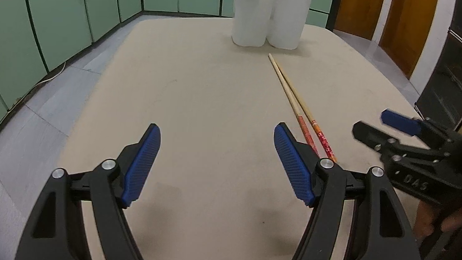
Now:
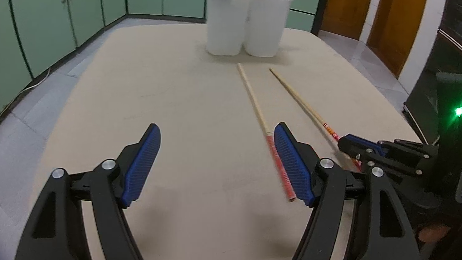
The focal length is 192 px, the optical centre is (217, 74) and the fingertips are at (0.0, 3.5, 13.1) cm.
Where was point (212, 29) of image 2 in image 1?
[239, 21]
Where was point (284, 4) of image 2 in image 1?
[306, 0]
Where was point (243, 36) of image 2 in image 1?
[268, 29]
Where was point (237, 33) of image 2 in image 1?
[262, 25]
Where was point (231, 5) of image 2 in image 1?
out of view
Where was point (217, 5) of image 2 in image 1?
out of view
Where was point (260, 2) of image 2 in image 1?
out of view
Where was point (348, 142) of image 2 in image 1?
[367, 130]
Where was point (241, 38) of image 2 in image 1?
[266, 30]
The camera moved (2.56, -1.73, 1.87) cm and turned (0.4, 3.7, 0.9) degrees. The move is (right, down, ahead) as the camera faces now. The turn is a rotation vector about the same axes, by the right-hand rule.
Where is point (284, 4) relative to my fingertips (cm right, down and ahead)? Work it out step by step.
Same point in image 1: (306, 0)
Lens distortion: too large to triangulate
Depth ≈ 29.7 cm
Right of the camera ≈ 11.4 cm
Down from the camera ≈ -11.9 cm
Offset = (right, down, depth) - fingertips = (11.4, -11.9, 29.7) - (0.0, 3.5, 13.1) = (11.4, -15.4, 16.6) cm
Between the fingers? no
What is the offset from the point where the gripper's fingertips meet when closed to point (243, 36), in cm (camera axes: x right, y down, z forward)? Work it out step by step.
Same point in image 1: (268, 29)
Lens distortion: too large to triangulate
Depth ≈ 34.4 cm
Right of the camera ≈ 4.8 cm
Down from the camera ≈ -7.0 cm
Offset = (right, down, depth) - fingertips = (4.8, -7.0, 34.4) - (0.0, 3.5, 13.1) = (4.8, -10.5, 21.3) cm
Between the fingers? no
